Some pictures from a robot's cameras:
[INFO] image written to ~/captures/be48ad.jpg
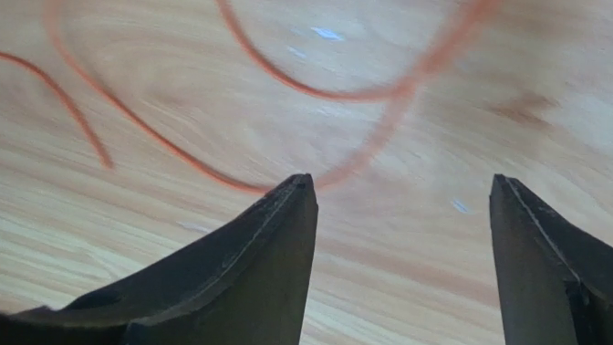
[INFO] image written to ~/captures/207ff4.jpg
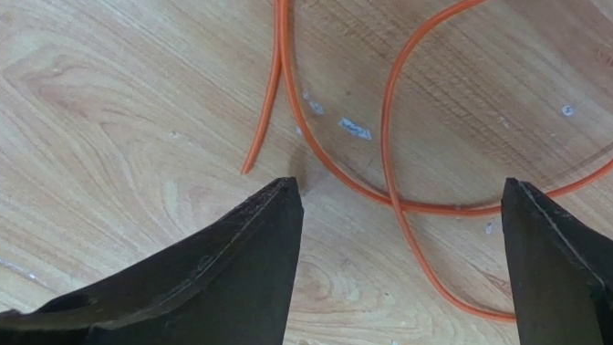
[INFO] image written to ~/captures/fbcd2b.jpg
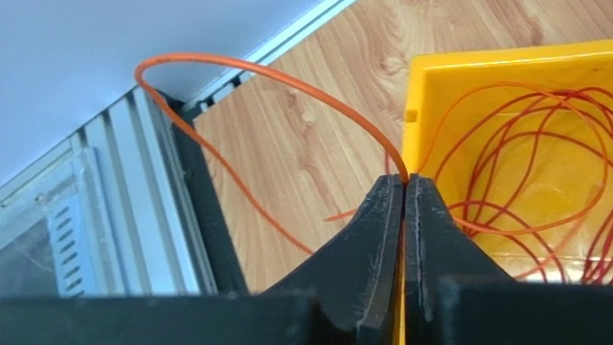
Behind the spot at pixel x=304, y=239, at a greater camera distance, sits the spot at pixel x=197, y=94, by 153mm.
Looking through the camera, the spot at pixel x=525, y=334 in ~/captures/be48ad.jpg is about 100mm away.
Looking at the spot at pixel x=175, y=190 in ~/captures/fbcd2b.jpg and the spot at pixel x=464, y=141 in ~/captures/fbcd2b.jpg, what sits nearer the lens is the spot at pixel x=464, y=141 in ~/captures/fbcd2b.jpg.
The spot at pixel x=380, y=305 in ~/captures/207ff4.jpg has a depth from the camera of 179mm.
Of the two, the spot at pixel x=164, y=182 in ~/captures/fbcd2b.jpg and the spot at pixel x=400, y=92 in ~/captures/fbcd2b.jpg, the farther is the spot at pixel x=164, y=182 in ~/captures/fbcd2b.jpg.
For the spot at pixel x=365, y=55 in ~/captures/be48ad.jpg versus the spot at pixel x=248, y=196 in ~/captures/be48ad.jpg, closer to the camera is the spot at pixel x=365, y=55 in ~/captures/be48ad.jpg.
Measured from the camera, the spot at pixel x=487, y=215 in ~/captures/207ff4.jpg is 159mm away.
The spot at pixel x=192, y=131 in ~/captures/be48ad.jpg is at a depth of 244mm.
